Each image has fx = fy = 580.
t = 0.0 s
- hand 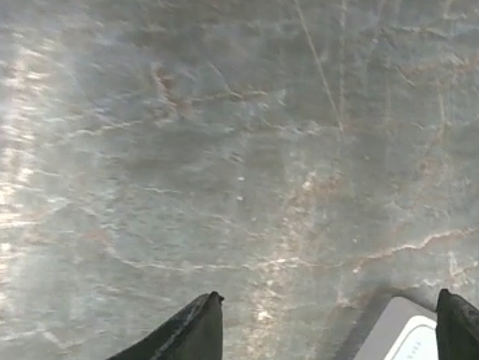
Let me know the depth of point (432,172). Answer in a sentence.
The depth is 254 millimetres.
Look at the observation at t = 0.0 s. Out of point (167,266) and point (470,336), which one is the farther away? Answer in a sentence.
Point (167,266) is the farther one.
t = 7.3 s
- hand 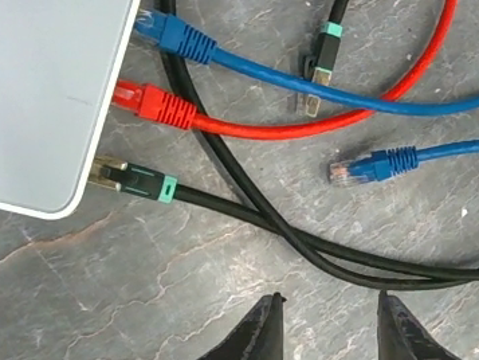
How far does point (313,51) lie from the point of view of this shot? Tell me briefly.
Roughly 281 millimetres.
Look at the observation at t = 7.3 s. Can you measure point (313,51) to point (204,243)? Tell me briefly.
Straight line: 104 millimetres.
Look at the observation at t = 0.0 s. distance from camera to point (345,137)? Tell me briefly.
About 243 millimetres.
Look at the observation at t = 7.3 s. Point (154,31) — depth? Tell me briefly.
About 238 millimetres from the camera.
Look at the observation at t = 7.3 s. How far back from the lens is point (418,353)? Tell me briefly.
Around 94 millimetres.
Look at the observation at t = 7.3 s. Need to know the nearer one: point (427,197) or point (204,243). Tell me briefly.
Looks like point (204,243).
